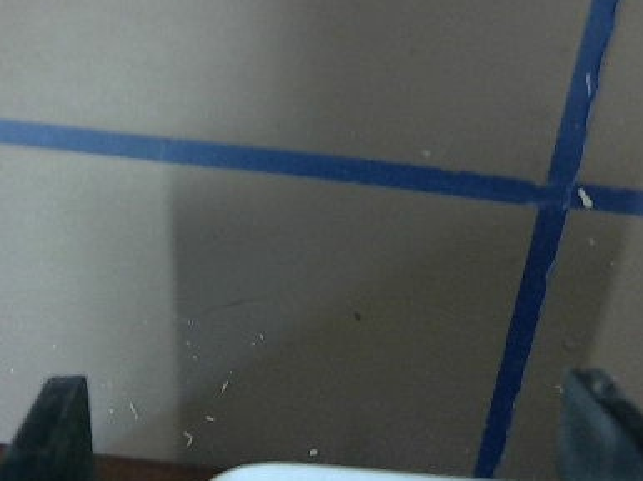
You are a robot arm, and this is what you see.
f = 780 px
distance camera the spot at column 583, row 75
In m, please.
0.26 m
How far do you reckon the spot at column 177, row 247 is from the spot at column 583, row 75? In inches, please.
6 in
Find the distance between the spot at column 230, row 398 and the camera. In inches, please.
13 in
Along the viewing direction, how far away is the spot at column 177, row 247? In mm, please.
297 mm
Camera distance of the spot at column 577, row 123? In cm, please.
27 cm
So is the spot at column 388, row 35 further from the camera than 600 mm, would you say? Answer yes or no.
no
